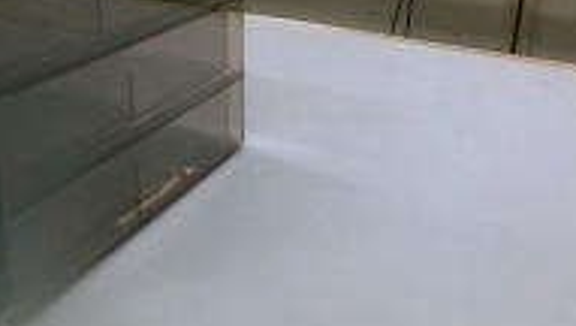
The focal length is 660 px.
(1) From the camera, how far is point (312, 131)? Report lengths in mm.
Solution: 320mm
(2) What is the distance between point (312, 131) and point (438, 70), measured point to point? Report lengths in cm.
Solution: 12.7cm
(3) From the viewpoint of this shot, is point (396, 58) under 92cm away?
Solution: yes
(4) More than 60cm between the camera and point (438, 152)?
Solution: no
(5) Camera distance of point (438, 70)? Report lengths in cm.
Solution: 40.7cm
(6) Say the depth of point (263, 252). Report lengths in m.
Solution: 0.229m
